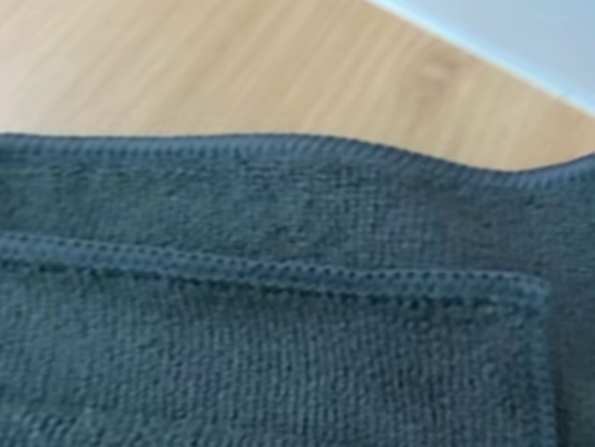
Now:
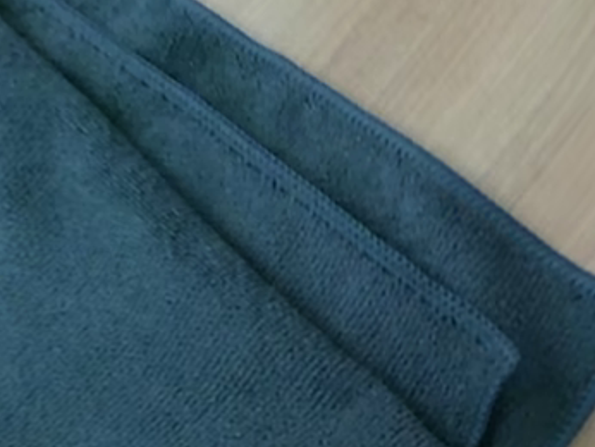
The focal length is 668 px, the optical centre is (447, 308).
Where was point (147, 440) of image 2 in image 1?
out of view
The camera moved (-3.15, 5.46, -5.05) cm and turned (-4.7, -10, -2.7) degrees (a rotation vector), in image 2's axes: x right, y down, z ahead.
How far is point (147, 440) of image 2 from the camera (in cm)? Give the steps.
Same point in image 1: out of view, so can't triangulate
Estimated depth ≈ 17.9 cm
